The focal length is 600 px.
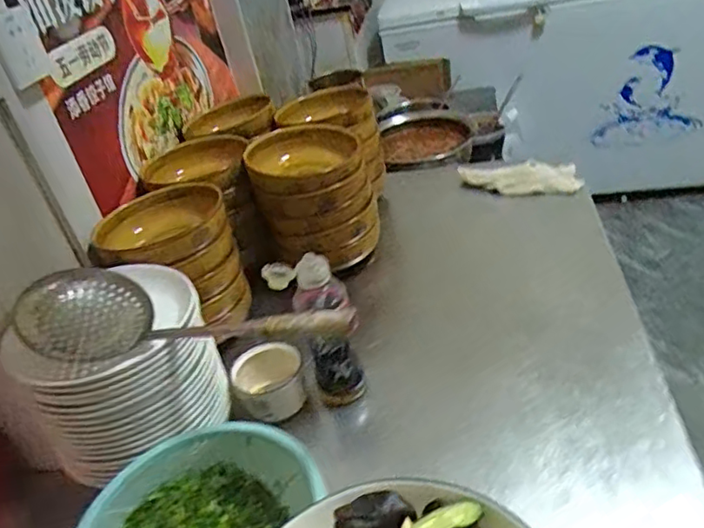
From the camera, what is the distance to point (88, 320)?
75.1 cm

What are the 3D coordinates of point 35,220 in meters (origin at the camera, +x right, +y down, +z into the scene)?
(-0.447, -0.062, 0.846)

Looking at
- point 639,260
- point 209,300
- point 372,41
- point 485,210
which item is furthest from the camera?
point 372,41

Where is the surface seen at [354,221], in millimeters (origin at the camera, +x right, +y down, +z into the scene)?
(4, -73, 1017)

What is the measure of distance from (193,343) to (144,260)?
0.19 metres

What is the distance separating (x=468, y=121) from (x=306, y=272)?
0.97 metres

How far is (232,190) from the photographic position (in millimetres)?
1045

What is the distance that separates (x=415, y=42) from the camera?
2274 mm

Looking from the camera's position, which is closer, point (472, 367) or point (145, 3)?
point (472, 367)

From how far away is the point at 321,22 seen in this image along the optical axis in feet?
7.32

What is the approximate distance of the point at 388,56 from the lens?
2.23m

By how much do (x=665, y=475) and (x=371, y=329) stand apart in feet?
1.79

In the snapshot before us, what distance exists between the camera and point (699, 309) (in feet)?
6.26

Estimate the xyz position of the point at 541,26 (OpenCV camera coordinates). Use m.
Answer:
(0.688, -0.865, 2.183)

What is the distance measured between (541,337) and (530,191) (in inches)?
16.30

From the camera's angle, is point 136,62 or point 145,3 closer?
point 136,62

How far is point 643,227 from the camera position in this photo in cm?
226.5

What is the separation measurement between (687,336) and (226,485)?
64.10 inches

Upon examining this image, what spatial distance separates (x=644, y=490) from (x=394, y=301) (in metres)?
0.59

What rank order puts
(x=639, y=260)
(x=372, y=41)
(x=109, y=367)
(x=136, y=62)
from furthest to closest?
1. (x=372, y=41)
2. (x=639, y=260)
3. (x=136, y=62)
4. (x=109, y=367)

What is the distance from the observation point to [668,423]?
27.94 inches

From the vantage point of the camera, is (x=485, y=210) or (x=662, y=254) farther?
(x=662, y=254)

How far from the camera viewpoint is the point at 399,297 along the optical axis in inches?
45.94
